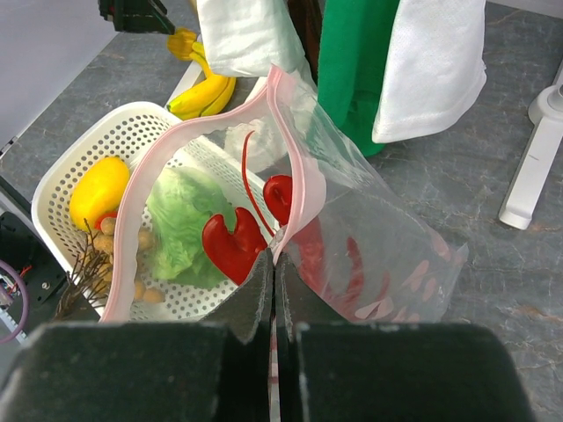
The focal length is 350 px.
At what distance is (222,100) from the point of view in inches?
21.56

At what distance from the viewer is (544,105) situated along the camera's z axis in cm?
44.1

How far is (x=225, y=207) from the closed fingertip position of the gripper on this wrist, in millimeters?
269

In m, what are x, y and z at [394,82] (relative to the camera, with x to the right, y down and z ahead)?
(0.070, -0.080, 0.210)

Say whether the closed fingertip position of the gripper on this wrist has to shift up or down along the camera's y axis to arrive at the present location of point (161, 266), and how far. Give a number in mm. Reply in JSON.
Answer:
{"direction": "down", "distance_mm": 46}

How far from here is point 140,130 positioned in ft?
1.802

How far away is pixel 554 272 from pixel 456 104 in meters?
0.288

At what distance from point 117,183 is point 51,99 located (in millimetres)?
353

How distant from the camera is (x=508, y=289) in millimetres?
392

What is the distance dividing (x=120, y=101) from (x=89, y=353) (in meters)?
0.715

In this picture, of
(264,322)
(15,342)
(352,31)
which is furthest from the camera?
(15,342)

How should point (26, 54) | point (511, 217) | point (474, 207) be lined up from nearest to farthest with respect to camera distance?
point (511, 217), point (474, 207), point (26, 54)

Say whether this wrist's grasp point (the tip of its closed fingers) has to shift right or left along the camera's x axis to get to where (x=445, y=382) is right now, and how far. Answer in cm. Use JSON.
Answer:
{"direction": "right", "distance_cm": 1.7}

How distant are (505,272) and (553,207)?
0.104 m

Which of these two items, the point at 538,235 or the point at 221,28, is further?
the point at 538,235

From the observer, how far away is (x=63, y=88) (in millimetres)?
708

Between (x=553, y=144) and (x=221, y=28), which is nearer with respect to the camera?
(x=221, y=28)

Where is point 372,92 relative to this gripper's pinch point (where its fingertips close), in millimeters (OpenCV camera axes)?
(73, -112, 113)

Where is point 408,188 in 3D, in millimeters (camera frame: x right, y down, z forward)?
(173, -31, 462)

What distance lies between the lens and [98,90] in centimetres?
67.7

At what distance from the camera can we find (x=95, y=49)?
729mm

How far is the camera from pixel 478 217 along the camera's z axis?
0.429 meters

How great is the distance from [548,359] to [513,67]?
0.398 metres

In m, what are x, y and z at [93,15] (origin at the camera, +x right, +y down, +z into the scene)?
(-0.406, -0.429, 0.741)

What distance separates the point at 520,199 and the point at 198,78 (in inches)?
20.54

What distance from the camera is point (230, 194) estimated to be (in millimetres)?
516
